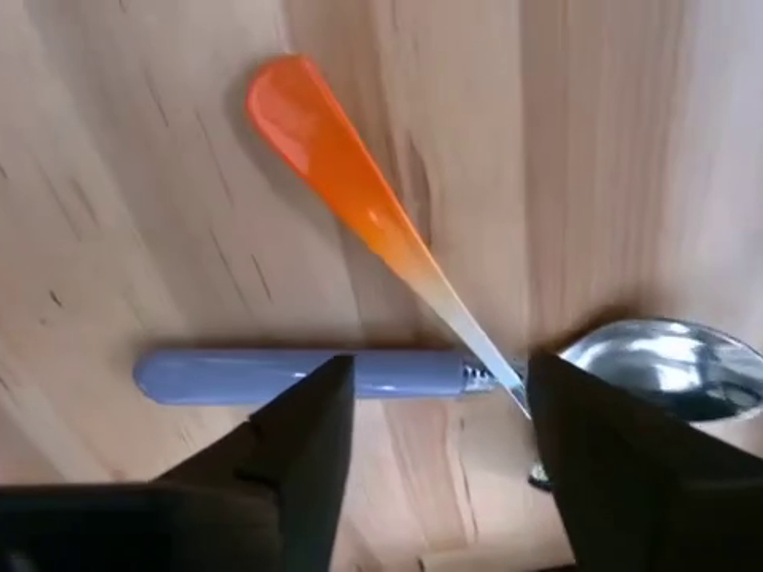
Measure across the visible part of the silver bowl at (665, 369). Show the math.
Actual size ~ 5.5 cm
Opposite edges: (603, 326), (762, 406)
Apparent size = sqrt((762 - 603)**2 + (406 - 326)**2) = 178 px
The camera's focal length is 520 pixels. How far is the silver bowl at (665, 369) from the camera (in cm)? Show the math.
Depth = focal length * actual size / apparent size = 520 * 5.5 / 178 = 16.1 cm
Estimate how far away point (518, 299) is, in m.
0.142
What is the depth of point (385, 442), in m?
0.170
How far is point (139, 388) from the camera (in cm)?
14.7
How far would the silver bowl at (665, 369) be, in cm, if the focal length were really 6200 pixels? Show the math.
Depth = focal length * actual size / apparent size = 6200 * 5.5 / 178 = 191.6 cm
